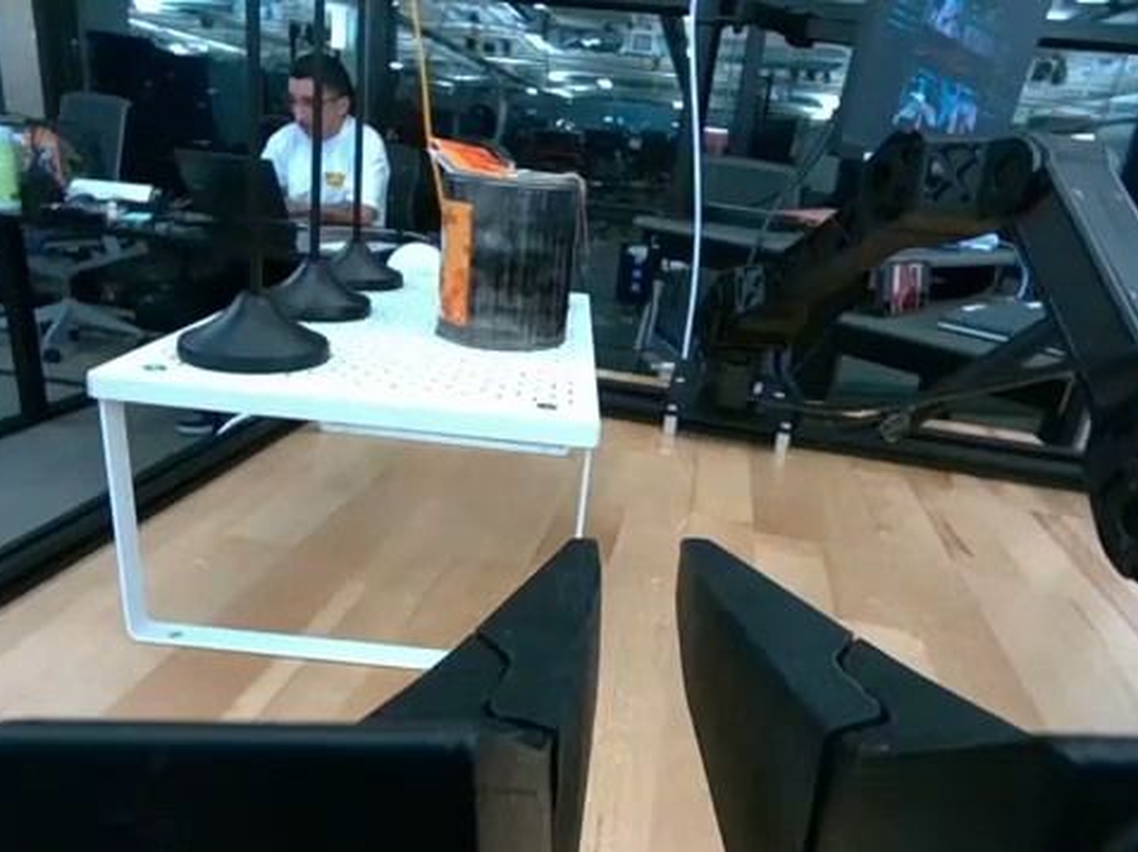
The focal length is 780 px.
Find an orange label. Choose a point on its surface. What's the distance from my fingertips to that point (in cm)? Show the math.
Where the fingertips would meet: at (634, 572), depth ~ 11.0 cm
Orange label: at (456, 211), depth ~ 42.8 cm
Ahead = object depth - fingertip depth = 42.8 - 11.0 = 31.8 cm
Right of the fingertips ~ -6.9 cm
Down from the fingertips ~ -14.4 cm
Straight-line distance = sqrt(ahead**2 + right**2 + down**2) = sqrt(31.8**2 + (-6.9)**2 + (-14.4)**2) = 35.6 cm
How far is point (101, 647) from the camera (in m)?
0.362
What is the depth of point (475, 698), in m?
0.062
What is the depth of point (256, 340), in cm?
35.4
